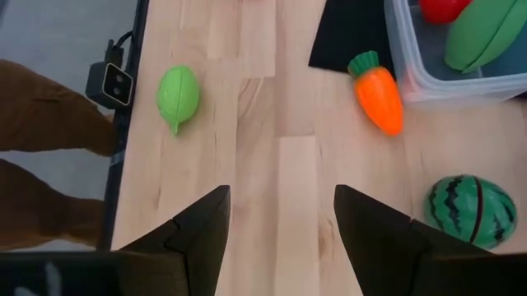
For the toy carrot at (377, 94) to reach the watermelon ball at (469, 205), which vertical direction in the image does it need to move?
Down
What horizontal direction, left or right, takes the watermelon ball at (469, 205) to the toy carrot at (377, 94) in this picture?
Left
